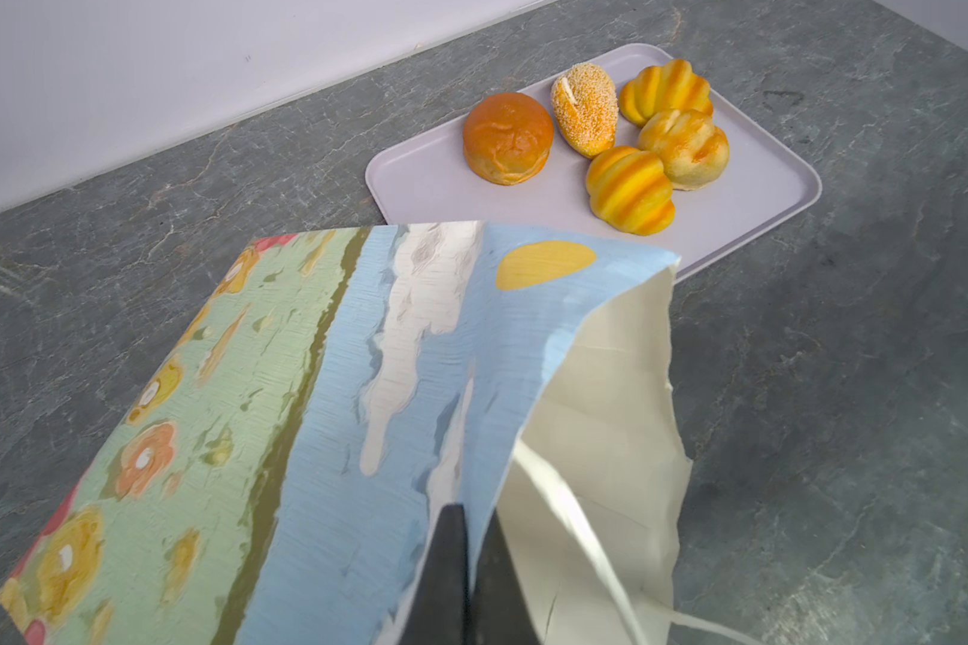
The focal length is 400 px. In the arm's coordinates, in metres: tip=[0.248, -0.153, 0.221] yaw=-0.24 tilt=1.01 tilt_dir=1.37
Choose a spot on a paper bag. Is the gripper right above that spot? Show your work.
Paper bag: pixel (378, 442)
Where the gripper would land: (475, 551)
Error right in the picture ≈ -0.036 m
Error up in the picture ≈ 0.034 m
Picture right, in the arm's axes = (cos(yaw), sin(yaw)) = (cos(-0.24), sin(-0.24)) = (0.971, -0.238)
Picture up, in the arm's axes = (-sin(yaw), cos(yaw)) = (0.238, 0.971)
Move = error right × picture right + error up × picture up = -0.036 × (0.971, -0.238) + 0.034 × (0.238, 0.971) = (-0.027, 0.042) m
Goal = tip + move = (0.248, -0.153) + (-0.027, 0.042) = (0.221, -0.111) m
Distance to move = √((-0.027)² + 0.042²) = 0.050 m
Lined up (within 0.02 m)? 0.050 ≥ 0.02, so no
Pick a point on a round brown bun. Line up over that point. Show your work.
Round brown bun: pixel (510, 122)
Where the gripper would land: (475, 551)
Error right in the picture ≈ 0.044 m
Error up in the picture ≈ 0.332 m
Picture right, in the arm's axes = (cos(yaw), sin(yaw)) = (cos(-0.24), sin(-0.24)) = (0.971, -0.238)
Picture up, in the arm's axes = (-sin(yaw), cos(yaw)) = (0.238, 0.971)
Move = error right × picture right + error up × picture up = 0.044 × (0.971, -0.238) + 0.332 × (0.238, 0.971) = (0.122, 0.312) m
Goal = tip + move = (0.248, -0.153) + (0.122, 0.312) = (0.370, 0.159) m
Distance to move = √(0.122² + 0.312²) = 0.335 m
Lined up before the move (within 0.02 m)? 0.335 ≥ 0.02, so no
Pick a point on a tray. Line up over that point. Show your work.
Tray: pixel (422, 182)
Where the gripper would land: (475, 551)
Error right in the picture ≈ -0.046 m
Error up in the picture ≈ 0.313 m
Picture right, in the arm's axes = (cos(yaw), sin(yaw)) = (cos(-0.24), sin(-0.24)) = (0.971, -0.238)
Picture up, in the arm's axes = (-sin(yaw), cos(yaw)) = (0.238, 0.971)
Move = error right × picture right + error up × picture up = -0.046 × (0.971, -0.238) + 0.313 × (0.238, 0.971) = (0.030, 0.315) m
Goal = tip + move = (0.248, -0.153) + (0.030, 0.315) = (0.278, 0.162) m
Distance to move = √(0.030² + 0.315²) = 0.316 m
Lined up before the move (within 0.02 m)? 0.316 ≥ 0.02, so no
